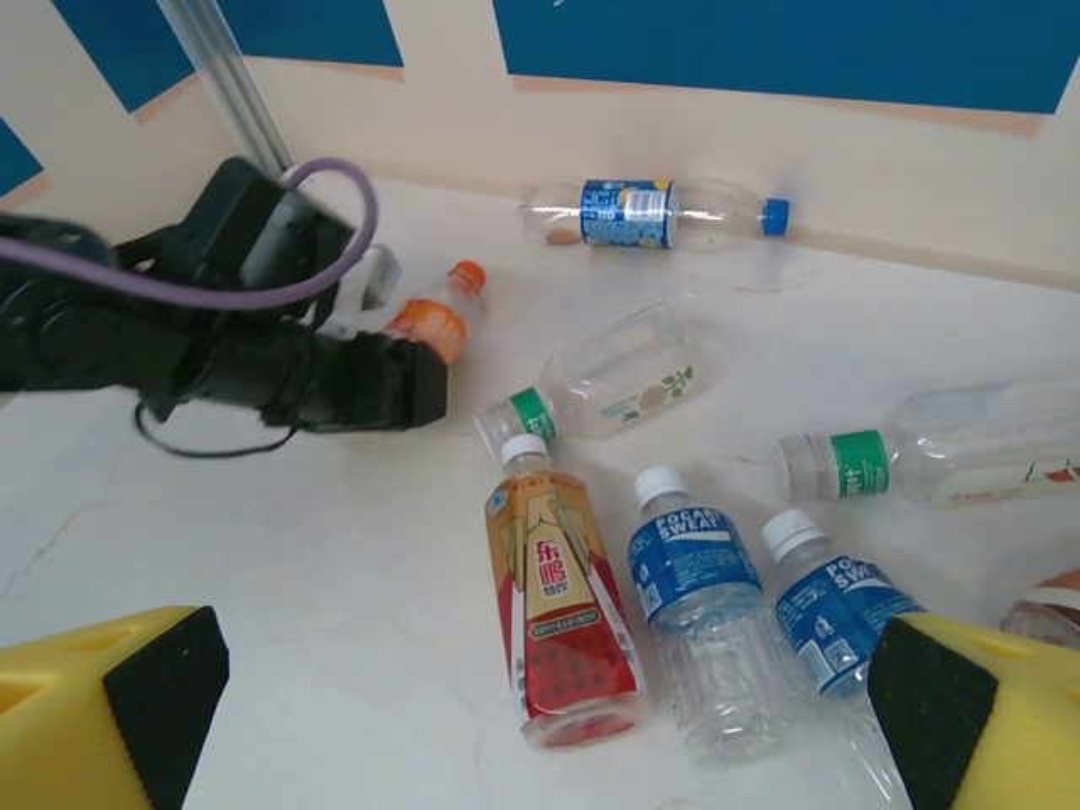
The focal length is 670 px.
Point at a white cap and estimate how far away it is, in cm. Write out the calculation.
Location: (793, 527)
Edges: (766, 544), (812, 519)
Apparent size = √((812 - 766)² + (544 - 519)²) = 52 px
Physical size ≈ 2.8 cm
Depth = focal length × physical size / apparent size = 670 × 2.8 / 52 = 36.1 cm
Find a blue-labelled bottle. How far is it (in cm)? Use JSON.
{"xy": [733, 675], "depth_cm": 31.3}
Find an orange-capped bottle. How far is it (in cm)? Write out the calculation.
Location: (441, 316)
Edges: (421, 292), (476, 324)
Apparent size = √((476 - 421)² + (324 - 292)²) = 64 px
Physical size ≈ 5.3 cm
Depth = focal length × physical size / apparent size = 670 × 5.3 / 64 = 55.5 cm
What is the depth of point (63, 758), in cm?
6.5
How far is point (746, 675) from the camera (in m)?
0.311
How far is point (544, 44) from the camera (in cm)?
55.9
